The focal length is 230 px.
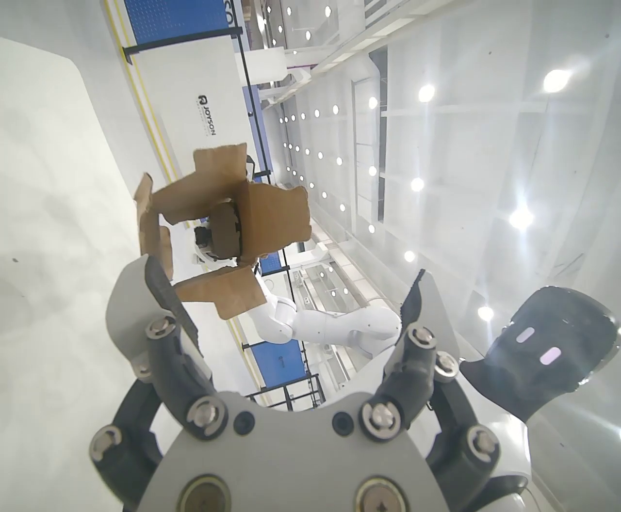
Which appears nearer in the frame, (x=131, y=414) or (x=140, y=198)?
(x=131, y=414)

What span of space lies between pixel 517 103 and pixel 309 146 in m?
5.78

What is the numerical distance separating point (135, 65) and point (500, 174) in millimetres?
4831

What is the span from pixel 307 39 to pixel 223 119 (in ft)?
16.82

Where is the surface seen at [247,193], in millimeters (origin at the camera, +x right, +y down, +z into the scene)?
(-40, -54, 188)

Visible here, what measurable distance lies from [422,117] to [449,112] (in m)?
0.54

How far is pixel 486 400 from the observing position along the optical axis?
373 mm

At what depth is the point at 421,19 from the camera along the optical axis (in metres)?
3.51

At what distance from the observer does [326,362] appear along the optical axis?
5.17m

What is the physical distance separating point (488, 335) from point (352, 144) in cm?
511.7

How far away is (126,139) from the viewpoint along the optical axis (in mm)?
1828

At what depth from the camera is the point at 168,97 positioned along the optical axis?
2.35 m

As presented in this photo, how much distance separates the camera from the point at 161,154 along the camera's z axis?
101.08 inches

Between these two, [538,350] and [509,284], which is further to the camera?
[509,284]

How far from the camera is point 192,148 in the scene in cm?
262.6

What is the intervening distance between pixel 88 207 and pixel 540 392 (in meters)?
0.88

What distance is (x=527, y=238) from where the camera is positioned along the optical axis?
3205 mm

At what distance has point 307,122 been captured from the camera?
24.191 ft

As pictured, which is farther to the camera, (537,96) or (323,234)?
(323,234)

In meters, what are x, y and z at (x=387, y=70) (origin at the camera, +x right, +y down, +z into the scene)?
(1.819, -3.806, 4.433)

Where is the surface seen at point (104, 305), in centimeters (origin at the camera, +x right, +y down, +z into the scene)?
(-32.9, 7.7, 38.2)

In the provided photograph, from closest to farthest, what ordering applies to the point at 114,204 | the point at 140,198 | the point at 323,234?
the point at 140,198, the point at 114,204, the point at 323,234

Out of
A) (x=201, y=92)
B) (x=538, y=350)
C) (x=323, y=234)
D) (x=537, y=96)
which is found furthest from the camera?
(x=323, y=234)
